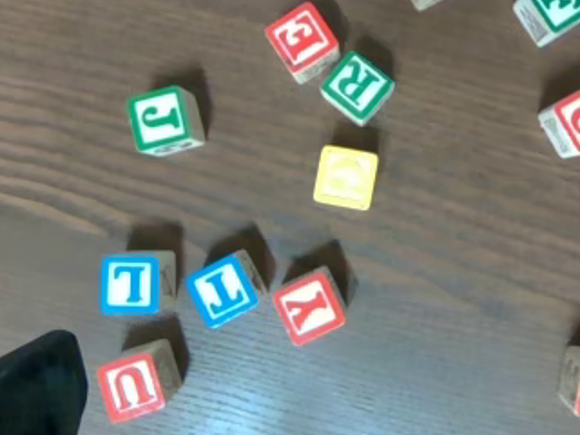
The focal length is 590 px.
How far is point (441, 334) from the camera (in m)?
0.338
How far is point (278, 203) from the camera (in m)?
0.342
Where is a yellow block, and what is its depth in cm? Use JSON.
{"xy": [348, 167], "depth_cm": 31.3}
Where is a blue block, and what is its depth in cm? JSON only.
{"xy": [131, 270], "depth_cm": 31.0}
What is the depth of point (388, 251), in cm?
34.1
